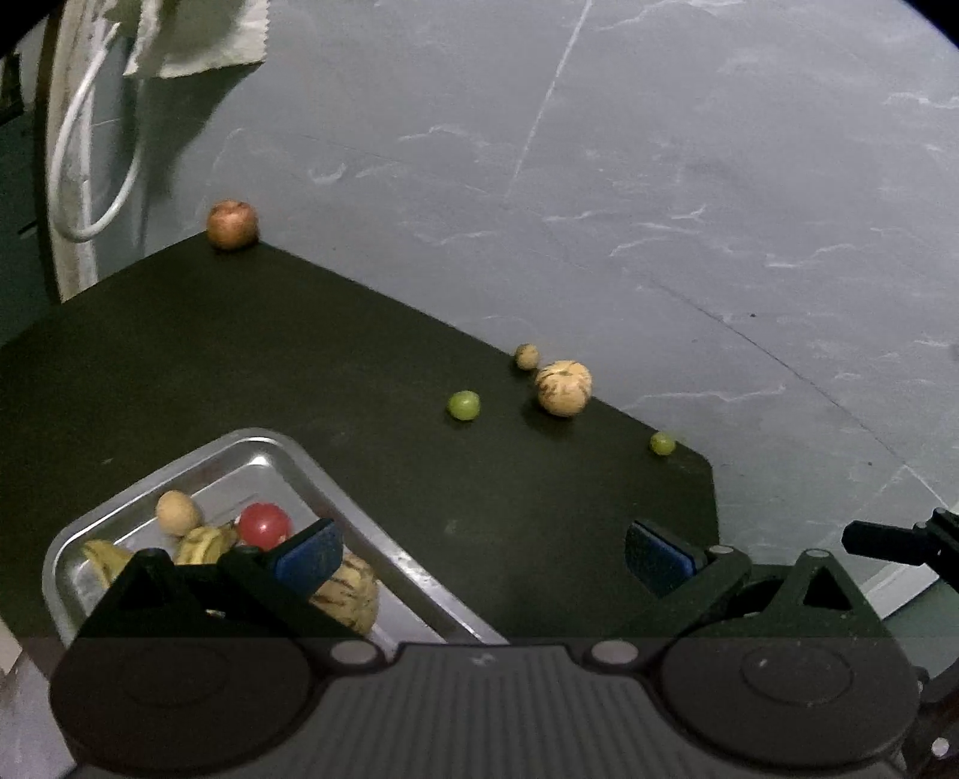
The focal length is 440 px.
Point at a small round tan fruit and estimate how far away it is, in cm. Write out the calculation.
Position in the image: (564, 385)
Edges: (563, 360), (563, 416)
Span in the image = 416 - 360 = 56 px
True span ~ 5.2 cm
Distance = focal length * true span / span in the image = 440 * 5.2 / 56 = 40.9 cm
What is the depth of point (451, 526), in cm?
29.9
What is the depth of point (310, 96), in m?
0.359
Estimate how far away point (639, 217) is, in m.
0.358
